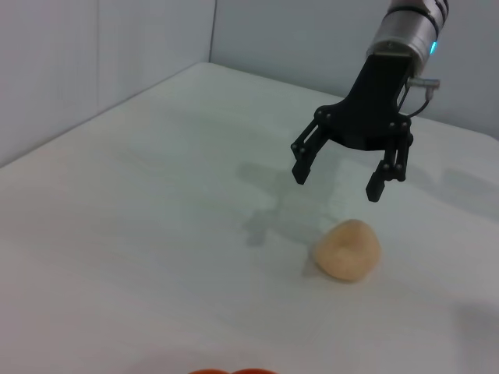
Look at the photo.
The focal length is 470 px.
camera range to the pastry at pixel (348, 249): 470 millimeters
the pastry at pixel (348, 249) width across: 65 millimeters
